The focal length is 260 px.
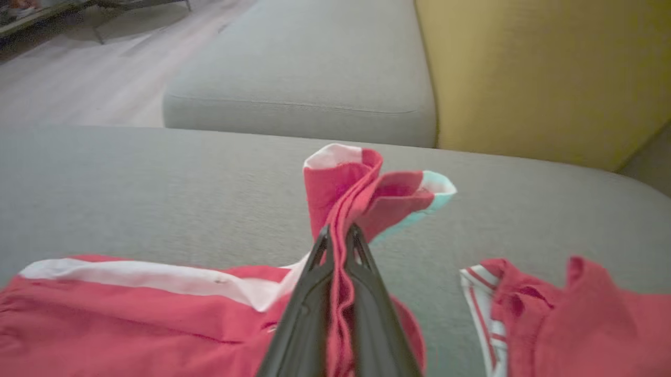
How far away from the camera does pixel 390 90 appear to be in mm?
527

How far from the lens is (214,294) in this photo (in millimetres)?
173

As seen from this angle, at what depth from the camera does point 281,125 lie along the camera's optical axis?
0.51 meters

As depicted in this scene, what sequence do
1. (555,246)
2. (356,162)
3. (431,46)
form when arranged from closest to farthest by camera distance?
(356,162)
(555,246)
(431,46)

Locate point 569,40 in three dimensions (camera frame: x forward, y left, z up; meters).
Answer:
(0.308, -0.289, 0.184)

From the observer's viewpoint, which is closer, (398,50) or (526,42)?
(526,42)

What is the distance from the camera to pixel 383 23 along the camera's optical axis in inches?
30.49

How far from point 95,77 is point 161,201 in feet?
5.48

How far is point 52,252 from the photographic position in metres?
0.23

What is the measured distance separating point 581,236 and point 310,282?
1.060 ft

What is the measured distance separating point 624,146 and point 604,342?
1.318ft

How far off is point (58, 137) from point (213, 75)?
0.937ft

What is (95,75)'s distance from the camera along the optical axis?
137.6 cm

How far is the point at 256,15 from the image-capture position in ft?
2.66

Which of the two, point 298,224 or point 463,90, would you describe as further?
point 463,90

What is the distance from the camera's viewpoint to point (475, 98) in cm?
41.1

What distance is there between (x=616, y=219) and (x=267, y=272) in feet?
1.27

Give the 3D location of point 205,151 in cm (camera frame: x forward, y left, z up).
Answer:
(34.2, 17.0, 5.0)

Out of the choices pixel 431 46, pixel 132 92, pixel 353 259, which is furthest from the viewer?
pixel 132 92

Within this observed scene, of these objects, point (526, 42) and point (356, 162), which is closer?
point (356, 162)

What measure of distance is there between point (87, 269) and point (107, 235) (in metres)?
0.09

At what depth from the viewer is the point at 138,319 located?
0.505 ft

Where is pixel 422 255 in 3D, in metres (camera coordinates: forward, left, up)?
(0.234, -0.079, -0.060)
